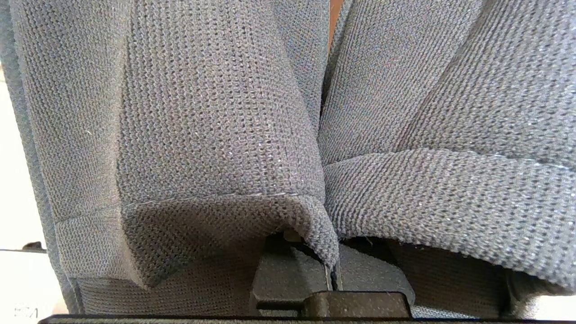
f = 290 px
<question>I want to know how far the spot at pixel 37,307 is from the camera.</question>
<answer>368 millimeters.</answer>
